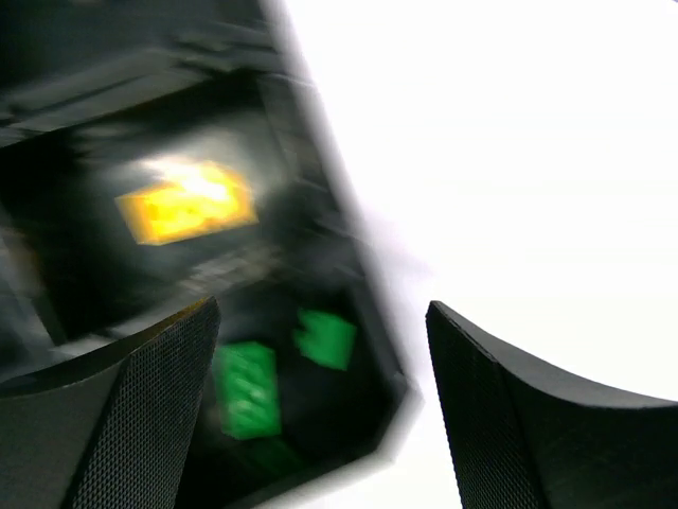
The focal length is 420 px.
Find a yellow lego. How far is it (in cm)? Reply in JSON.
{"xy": [185, 202], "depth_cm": 27.6}
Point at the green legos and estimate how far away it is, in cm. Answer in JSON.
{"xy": [249, 387], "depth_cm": 29.1}
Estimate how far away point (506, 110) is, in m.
0.304
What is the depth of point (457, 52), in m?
0.293
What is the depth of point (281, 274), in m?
0.290
